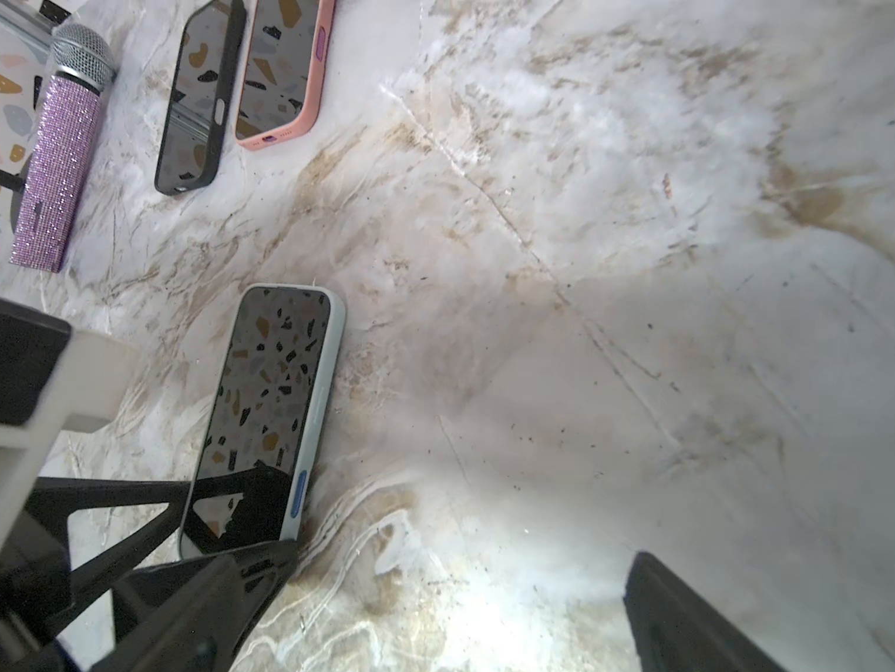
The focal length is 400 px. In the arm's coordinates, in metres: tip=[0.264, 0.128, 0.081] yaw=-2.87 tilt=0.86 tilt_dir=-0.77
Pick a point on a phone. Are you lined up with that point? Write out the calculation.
Phone: pixel (270, 403)
Where the gripper would land if lowered straight down: (520, 529)
Gap right in the picture ≈ -0.128 m
Gap up in the picture ≈ 0.052 m
Picture right, in the arm's axes = (cos(yaw), sin(yaw)) = (cos(-2.87), sin(-2.87)) = (-0.963, -0.268)
Picture up, in the arm's axes = (-sin(yaw), cos(yaw)) = (0.268, -0.963)
Move = gap right × picture right + gap up × picture up = -0.128 × (-0.963, -0.268) + 0.052 × (0.268, -0.963) = (0.137, -0.016) m
Goal = tip + move = (0.264, 0.128) + (0.137, -0.016) = (0.401, 0.112) m
Length of the move = √(0.137² + (-0.016)²) = 0.138 m
Lined up (within 0.02 m)? 0.138 ≥ 0.02, so no
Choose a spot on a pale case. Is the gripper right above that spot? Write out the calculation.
Pale case: pixel (326, 378)
Where the gripper would land if lowered straight down: (520, 529)
Gap right in the picture ≈ -0.097 m
Gap up in the picture ≈ 0.063 m
Picture right, in the arm's axes = (cos(yaw), sin(yaw)) = (cos(-2.87), sin(-2.87)) = (-0.963, -0.268)
Picture up, in the arm's axes = (-sin(yaw), cos(yaw)) = (0.268, -0.963)
Move = gap right × picture right + gap up × picture up = -0.097 × (-0.963, -0.268) + 0.063 × (0.268, -0.963) = (0.110, -0.035) m
Goal = tip + move = (0.264, 0.128) + (0.110, -0.035) = (0.374, 0.093) m
Length of the move = √(0.110² + (-0.035)²) = 0.115 m
Lined up (within 0.02 m)? 0.115 ≥ 0.02, so no
